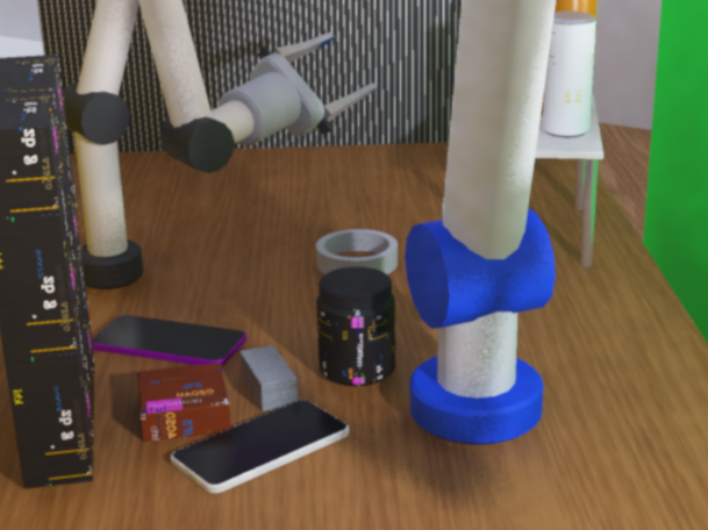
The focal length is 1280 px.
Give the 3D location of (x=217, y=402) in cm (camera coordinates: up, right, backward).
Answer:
(-12.3, -12.1, -113.7)

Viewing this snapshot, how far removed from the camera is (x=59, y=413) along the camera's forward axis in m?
1.046

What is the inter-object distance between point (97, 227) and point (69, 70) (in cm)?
48.7

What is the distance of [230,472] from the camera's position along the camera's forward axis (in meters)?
1.069

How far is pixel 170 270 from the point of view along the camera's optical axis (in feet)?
4.856

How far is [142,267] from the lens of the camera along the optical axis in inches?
57.42

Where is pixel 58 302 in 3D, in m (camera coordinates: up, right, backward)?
(-0.030, -0.232, -1.008)

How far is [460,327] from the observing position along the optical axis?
1098mm

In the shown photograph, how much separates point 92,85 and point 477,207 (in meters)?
0.516

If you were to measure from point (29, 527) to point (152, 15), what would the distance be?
0.570 meters

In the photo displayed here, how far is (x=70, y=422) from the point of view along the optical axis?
3.449 ft

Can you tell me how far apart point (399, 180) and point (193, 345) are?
546 mm

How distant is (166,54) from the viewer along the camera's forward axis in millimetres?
1342

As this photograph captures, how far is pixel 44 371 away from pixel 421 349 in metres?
0.406

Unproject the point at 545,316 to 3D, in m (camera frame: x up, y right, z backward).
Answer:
(-0.055, 0.203, -1.346)

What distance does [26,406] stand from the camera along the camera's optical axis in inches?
40.88

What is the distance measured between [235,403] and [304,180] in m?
0.611

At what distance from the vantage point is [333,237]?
1.501 m
